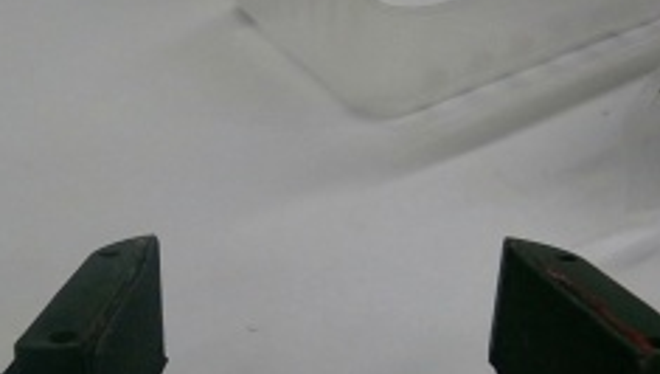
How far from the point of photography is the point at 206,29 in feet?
1.006

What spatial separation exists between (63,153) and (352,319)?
13.2cm

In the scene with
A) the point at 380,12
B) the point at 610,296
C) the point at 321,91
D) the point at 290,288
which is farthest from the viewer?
the point at 321,91

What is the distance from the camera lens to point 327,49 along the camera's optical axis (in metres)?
0.255

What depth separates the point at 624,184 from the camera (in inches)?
9.55

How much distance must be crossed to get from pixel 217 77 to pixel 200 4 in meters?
0.070

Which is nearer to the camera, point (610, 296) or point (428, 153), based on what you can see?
point (610, 296)

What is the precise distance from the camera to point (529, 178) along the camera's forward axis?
240mm

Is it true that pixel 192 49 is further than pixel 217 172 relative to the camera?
Yes

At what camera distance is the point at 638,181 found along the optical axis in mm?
244

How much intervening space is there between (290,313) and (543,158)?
12.5 centimetres

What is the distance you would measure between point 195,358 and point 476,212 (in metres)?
0.113

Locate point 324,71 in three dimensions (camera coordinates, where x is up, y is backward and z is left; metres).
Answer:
(0.048, -0.266, 0.003)

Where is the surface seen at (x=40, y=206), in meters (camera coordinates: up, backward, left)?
(-0.007, -0.209, 0.104)

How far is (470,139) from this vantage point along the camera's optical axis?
256 millimetres

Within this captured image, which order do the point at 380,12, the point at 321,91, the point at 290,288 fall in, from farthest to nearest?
the point at 321,91, the point at 380,12, the point at 290,288

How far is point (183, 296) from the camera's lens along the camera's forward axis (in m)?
0.186

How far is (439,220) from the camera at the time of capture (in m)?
0.219

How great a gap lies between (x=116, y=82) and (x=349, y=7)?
0.111 meters

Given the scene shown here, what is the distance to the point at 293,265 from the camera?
0.198 meters

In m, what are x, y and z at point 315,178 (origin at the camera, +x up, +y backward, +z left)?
(0.003, -0.231, 0.006)

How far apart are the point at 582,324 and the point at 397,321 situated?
0.358ft
